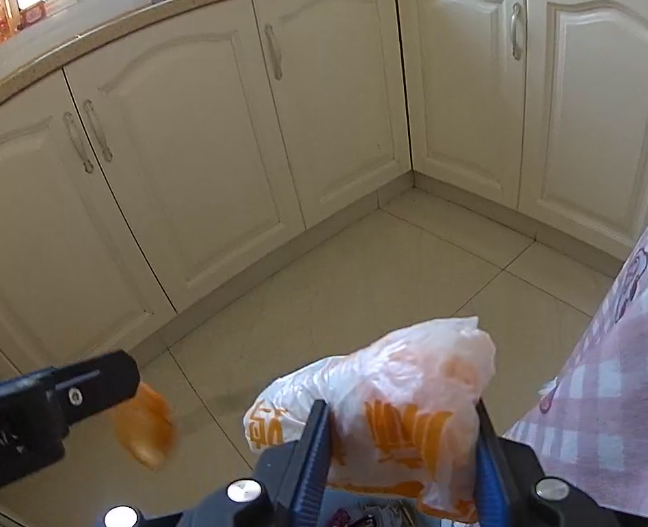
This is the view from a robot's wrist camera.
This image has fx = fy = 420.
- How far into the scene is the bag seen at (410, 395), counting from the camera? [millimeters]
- 98 millimeters.
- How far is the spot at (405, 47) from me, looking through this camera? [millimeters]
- 1114 millimeters.
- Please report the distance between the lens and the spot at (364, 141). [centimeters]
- 121.5 centimeters.
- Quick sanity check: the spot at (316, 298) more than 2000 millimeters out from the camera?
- No.
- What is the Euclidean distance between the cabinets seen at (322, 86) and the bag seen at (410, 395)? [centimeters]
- 106.3 centimeters.
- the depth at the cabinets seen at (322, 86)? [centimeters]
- 103.7 centimeters.
